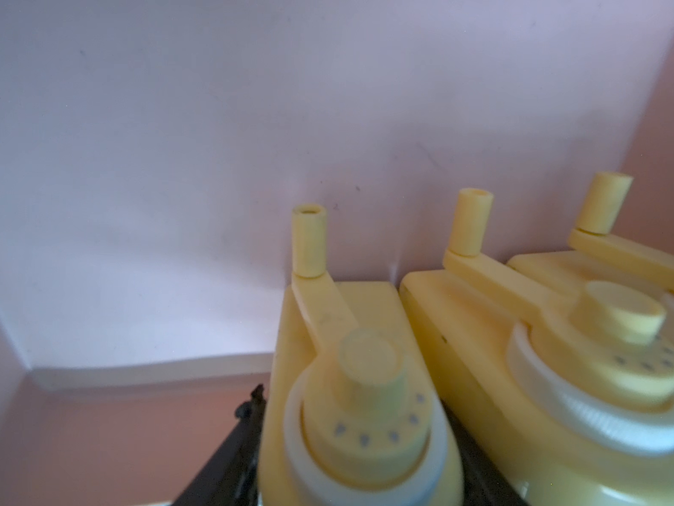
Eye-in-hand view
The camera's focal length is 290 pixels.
The Euclidean distance from the gripper fingertips to the endmost yellow sharpener at (358, 445) is 4.8 cm.
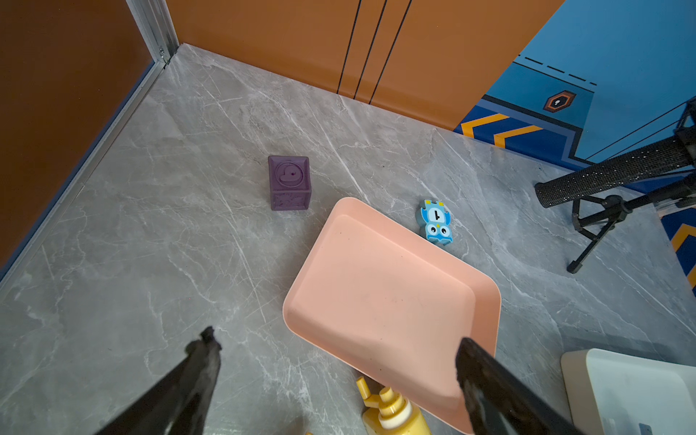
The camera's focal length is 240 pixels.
The Euclidean distance from the gripper fingertips to the pink tray at (385, 301) is 26.6 cm.
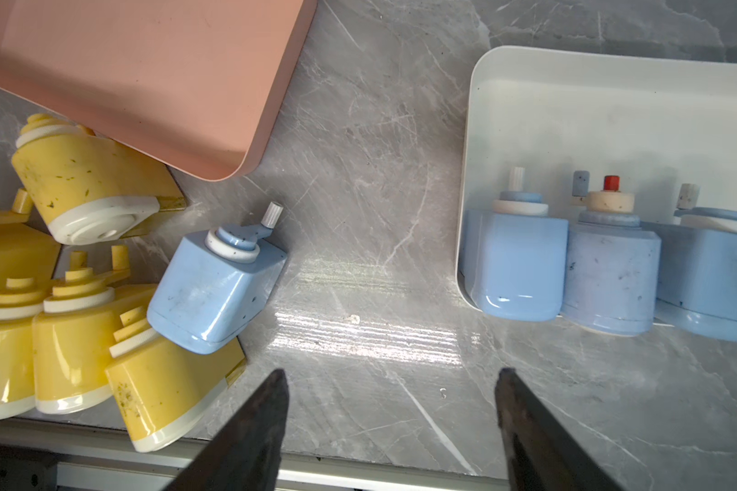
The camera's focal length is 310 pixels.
The Euclidean distance from the gripper fingertips to the white tray at (734, 129) is 35.7 cm.
